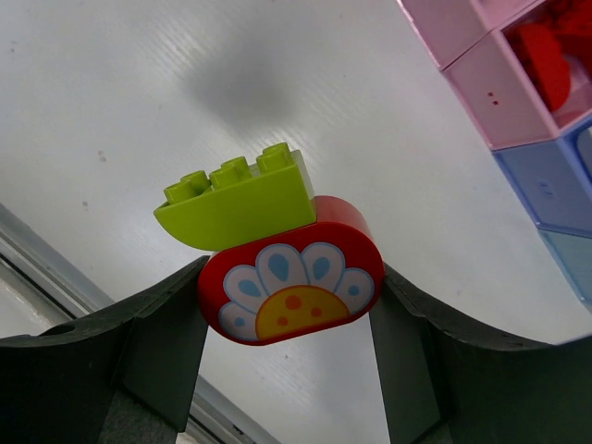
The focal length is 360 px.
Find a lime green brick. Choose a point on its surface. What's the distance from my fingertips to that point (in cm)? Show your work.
Where the fingertips would meet: pixel (289, 266), depth ≈ 14.9 cm
Lime green brick: pixel (236, 199), depth ≈ 10.9 cm
Ahead = object depth − fingertip depth = 10.9 − 14.9 = -4.0 cm
Right of the fingertips ≈ -1.4 cm
Down from the fingertips ≈ -2.5 cm
Distance = √(ahead² + right² + down²) = √((-4.0)² + (-1.4)² + (-2.5)²) = 4.9 cm
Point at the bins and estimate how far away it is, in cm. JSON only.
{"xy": [499, 106], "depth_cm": 24.4}
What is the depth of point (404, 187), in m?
0.29
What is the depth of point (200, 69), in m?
0.28
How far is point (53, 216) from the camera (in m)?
0.29
